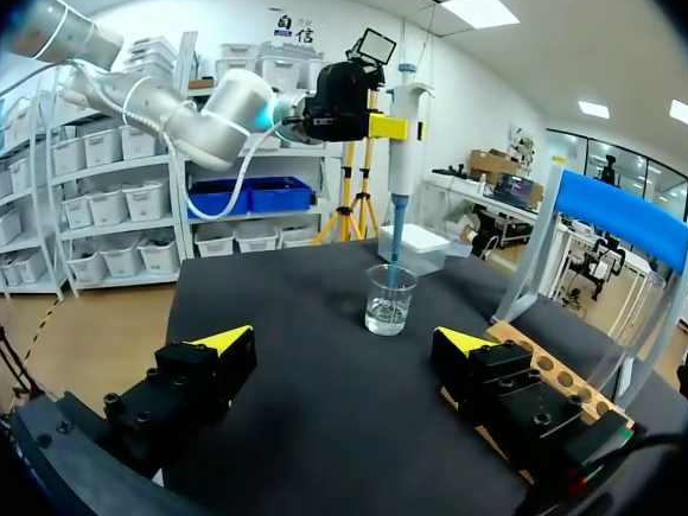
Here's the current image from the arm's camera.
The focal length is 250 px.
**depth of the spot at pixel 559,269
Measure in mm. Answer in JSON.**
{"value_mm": 1352}

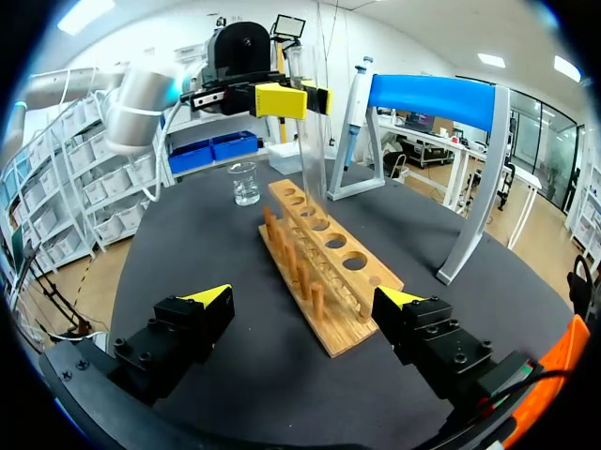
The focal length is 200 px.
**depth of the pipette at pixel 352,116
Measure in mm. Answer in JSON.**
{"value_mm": 311}

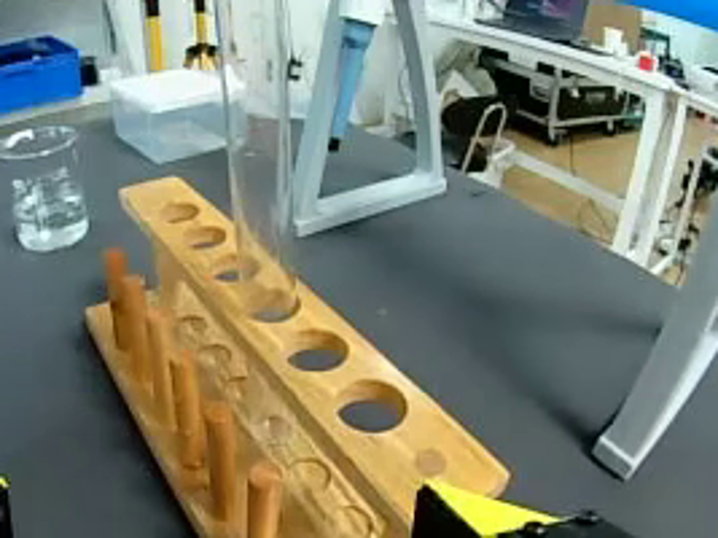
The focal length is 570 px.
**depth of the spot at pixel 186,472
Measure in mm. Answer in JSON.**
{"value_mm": 220}

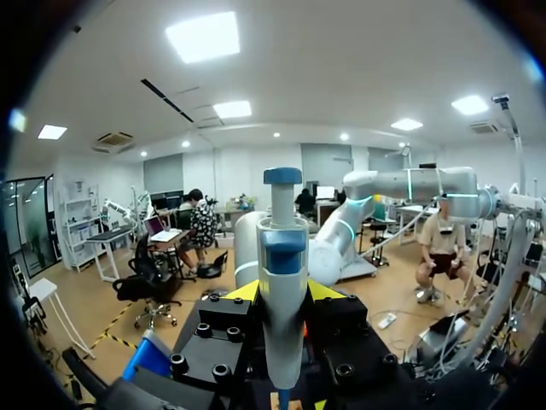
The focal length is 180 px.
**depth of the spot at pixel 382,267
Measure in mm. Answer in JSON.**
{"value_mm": 2388}

